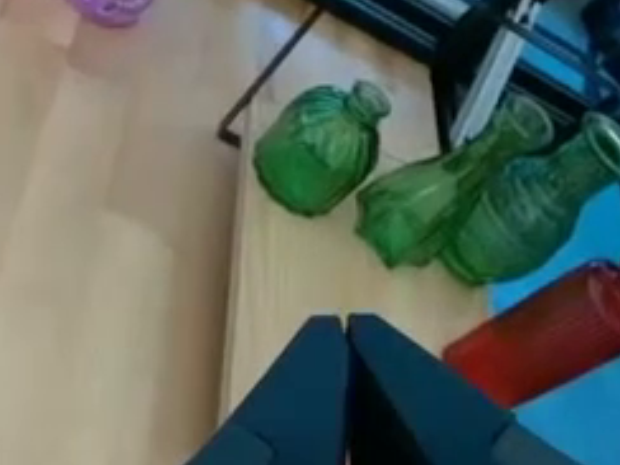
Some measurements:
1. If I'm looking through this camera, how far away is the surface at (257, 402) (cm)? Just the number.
7.8
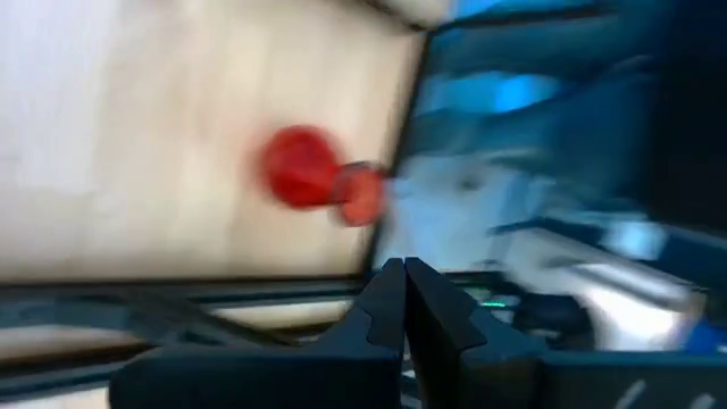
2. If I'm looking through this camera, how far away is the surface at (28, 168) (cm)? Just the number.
22.3
